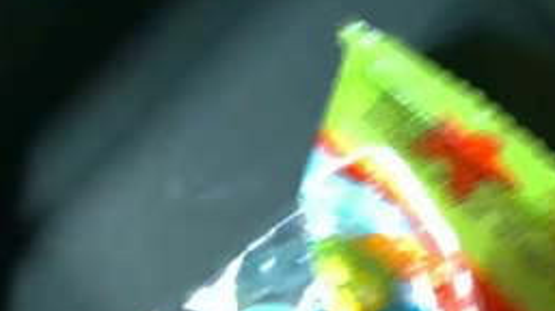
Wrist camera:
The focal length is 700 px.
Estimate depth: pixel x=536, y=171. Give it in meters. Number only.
0.115
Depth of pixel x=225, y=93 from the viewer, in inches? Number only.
6.4
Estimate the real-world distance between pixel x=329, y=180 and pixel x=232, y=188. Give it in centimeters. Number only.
3.9
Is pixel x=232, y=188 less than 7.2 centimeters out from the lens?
no
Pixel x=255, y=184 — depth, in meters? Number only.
0.160
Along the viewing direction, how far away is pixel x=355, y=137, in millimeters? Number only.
125
